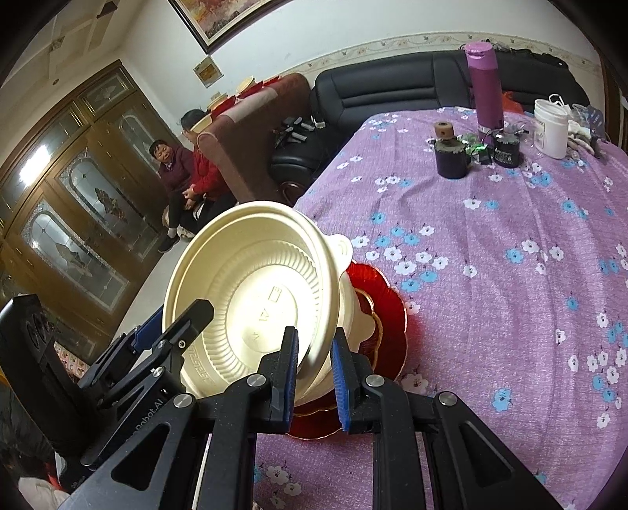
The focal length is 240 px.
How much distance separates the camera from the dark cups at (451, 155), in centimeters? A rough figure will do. 31cm
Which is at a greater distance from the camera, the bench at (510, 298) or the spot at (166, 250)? the spot at (166, 250)
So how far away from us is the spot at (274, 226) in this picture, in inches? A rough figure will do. 7in
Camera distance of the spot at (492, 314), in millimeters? 202mm
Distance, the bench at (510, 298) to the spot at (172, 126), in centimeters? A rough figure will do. 360cm
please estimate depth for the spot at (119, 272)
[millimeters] 2214mm
